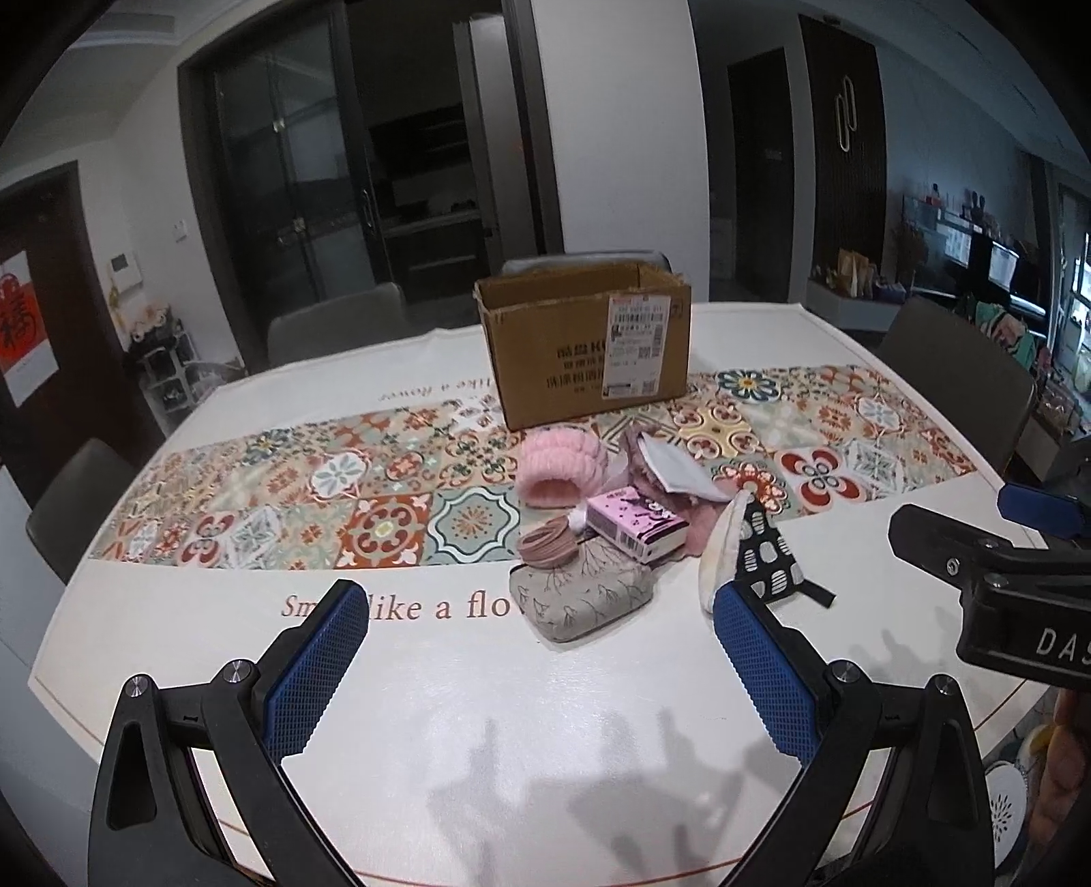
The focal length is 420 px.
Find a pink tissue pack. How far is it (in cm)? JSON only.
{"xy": [638, 525], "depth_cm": 30.7}
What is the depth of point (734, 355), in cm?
59.5
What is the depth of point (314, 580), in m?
0.347
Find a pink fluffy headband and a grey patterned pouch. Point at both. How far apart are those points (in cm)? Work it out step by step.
Pink fluffy headband: pixel (562, 463), depth: about 35.0 cm
Grey patterned pouch: pixel (573, 598), depth: about 28.0 cm
Difference in the image plane: about 9.4 cm
Depth difference = 35.0 - 28.0 = 7.0 cm
Distance = sqrt(difference in the image plane^2 + depth difference^2) = sqrt(9.4^2 + 7.0^2) = 11.7 cm
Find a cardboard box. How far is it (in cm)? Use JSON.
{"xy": [600, 337], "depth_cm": 43.5}
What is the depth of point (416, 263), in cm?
316.2
